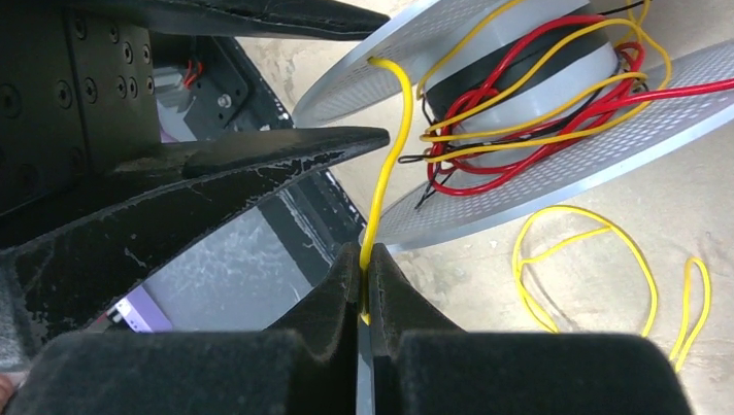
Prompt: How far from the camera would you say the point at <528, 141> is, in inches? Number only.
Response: 6.8

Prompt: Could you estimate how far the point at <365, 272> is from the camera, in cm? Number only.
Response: 11.8

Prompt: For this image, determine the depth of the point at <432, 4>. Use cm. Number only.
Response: 12.2

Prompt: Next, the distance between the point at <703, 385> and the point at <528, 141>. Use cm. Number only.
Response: 26.7

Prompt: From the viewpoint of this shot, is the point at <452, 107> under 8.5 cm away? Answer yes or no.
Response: no

